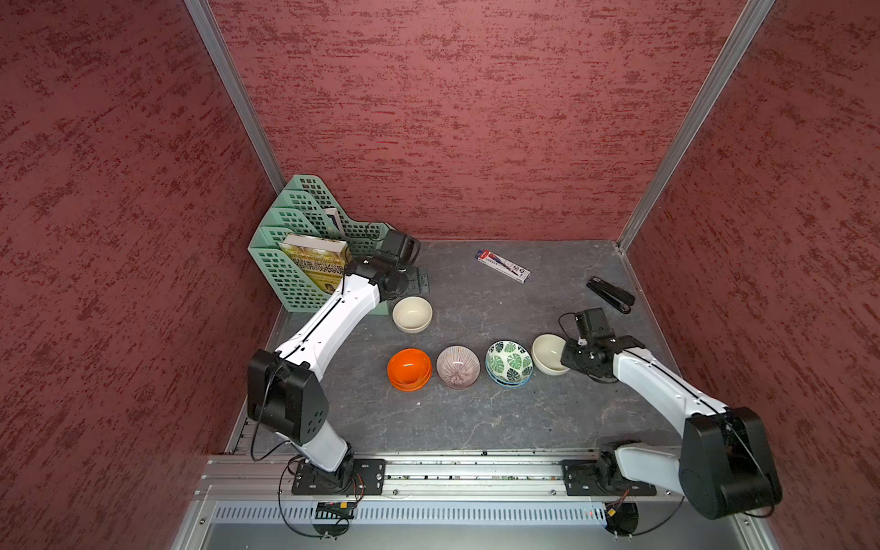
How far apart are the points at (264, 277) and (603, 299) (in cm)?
102.7
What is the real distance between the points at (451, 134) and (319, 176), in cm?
43.6
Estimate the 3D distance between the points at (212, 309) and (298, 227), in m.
0.318
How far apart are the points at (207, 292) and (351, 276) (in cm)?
43.7
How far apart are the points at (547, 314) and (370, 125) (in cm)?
76.3
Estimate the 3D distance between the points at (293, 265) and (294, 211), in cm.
16.6
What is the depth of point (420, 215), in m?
1.182
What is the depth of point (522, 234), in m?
1.244
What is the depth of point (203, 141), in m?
0.750
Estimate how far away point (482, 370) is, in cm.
85.8
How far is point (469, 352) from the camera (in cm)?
88.5
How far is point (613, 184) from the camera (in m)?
1.084
